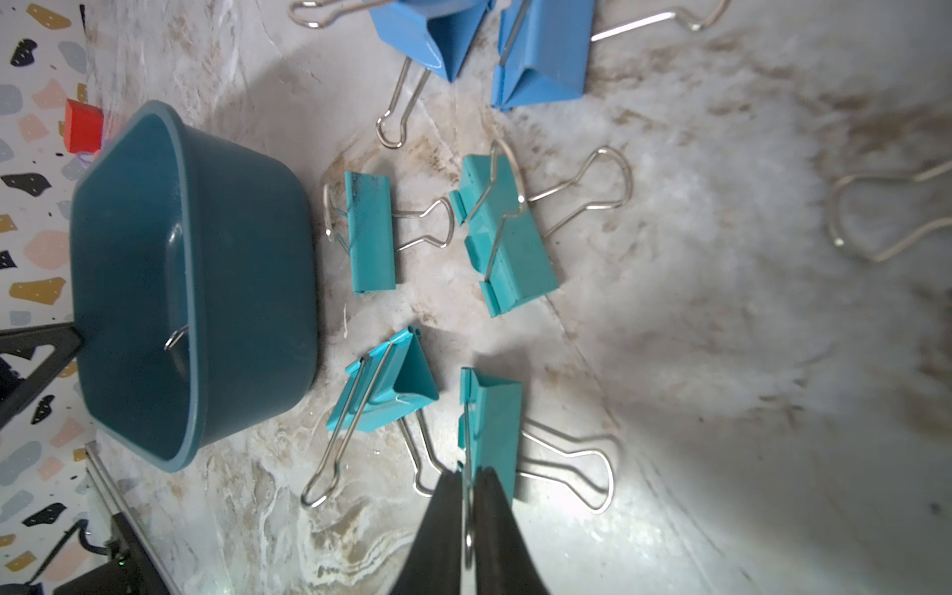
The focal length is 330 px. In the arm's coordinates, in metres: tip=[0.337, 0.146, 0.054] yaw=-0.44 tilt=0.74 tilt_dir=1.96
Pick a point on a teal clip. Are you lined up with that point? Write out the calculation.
Teal clip: pixel (494, 427)
Going straight down, the gripper lands at: (521, 444)
Error right in the picture ≈ -0.006 m
Error up in the picture ≈ 0.008 m
Picture right, in the arm's axes = (cos(yaw), sin(yaw)) = (cos(-0.44), sin(-0.44)) = (0.905, -0.426)
Picture up, in the arm's axes = (-sin(yaw), cos(yaw)) = (0.426, 0.905)
Move = error right * picture right + error up * picture up = -0.006 * (0.905, -0.426) + 0.008 * (0.426, 0.905) = (-0.002, 0.010) m
New position = tip + move = (0.337, 0.146) + (-0.002, 0.010) = (0.335, 0.156) m
Distance to move = sqrt((-0.002)^2 + 0.010^2) = 0.010 m
Lined up (within 0.02 m)? 0.010 < 0.02, so yes
